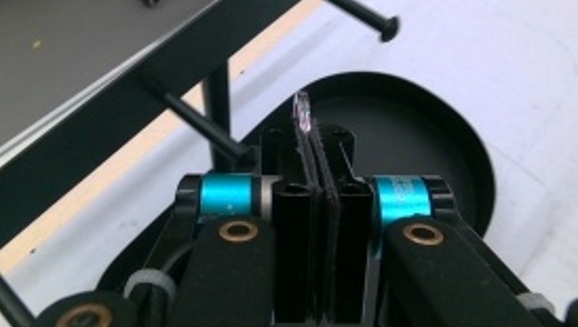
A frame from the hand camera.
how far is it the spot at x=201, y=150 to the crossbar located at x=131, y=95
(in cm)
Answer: Somewhere around 20.4 centimeters.
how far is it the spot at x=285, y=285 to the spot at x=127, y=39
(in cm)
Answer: Somewhere around 129.1 centimeters.
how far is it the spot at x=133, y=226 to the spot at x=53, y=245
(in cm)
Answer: Somewhere around 5.3 centimeters.
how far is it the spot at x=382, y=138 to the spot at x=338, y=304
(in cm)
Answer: Somewhere around 26.0 centimeters.
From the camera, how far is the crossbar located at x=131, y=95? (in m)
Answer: Roughly 0.130 meters from the viewpoint.
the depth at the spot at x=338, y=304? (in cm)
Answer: Estimated at 8.8 centimeters.
